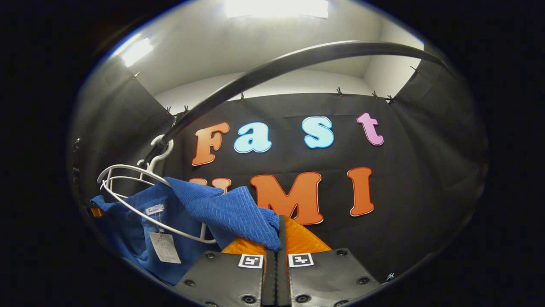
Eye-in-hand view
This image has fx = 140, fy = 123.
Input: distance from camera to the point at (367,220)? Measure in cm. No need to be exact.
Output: 61 cm.
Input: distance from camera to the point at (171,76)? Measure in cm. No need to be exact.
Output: 164 cm.
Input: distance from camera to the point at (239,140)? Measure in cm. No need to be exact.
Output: 102 cm.
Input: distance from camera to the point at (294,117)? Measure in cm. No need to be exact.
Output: 105 cm.
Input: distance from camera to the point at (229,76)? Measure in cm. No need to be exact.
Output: 189 cm.
